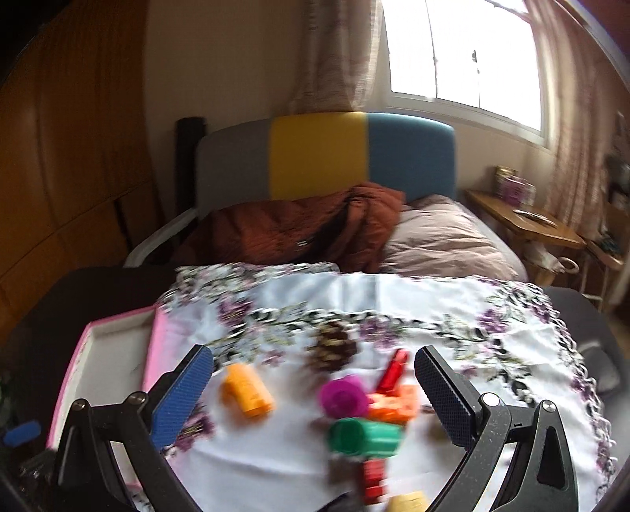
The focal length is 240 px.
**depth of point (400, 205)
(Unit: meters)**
About 0.703 meters.

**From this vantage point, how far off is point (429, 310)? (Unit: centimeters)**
About 37.1 centimeters.

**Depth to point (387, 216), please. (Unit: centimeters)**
About 65.6 centimeters.

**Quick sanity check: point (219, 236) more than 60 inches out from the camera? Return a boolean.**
False

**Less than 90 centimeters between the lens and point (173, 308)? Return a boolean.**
True

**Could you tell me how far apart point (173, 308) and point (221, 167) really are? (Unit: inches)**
About 30.0 inches.

